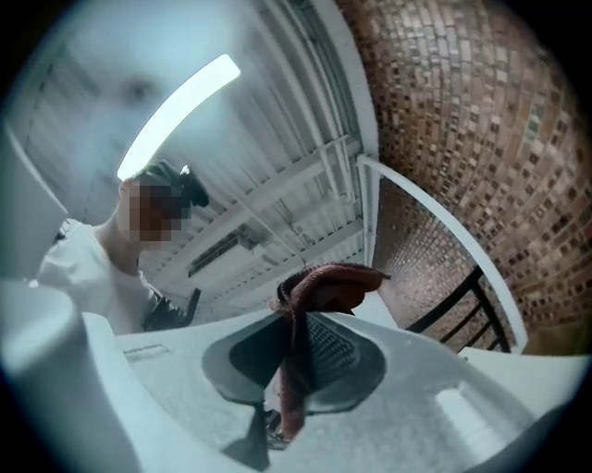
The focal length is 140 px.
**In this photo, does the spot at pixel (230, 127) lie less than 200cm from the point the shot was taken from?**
Yes.

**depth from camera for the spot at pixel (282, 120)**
1.244m.

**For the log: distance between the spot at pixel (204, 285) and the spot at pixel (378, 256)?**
3.821m.

